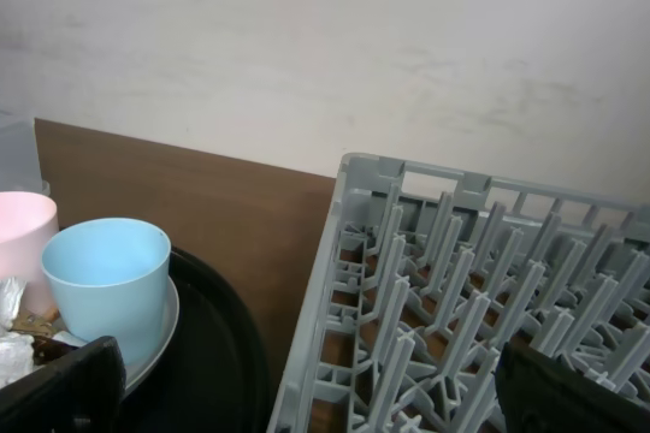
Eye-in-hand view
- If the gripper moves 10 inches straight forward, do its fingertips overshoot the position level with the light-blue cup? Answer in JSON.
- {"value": true}
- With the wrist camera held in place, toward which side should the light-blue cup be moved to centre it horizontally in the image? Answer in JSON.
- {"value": "right"}
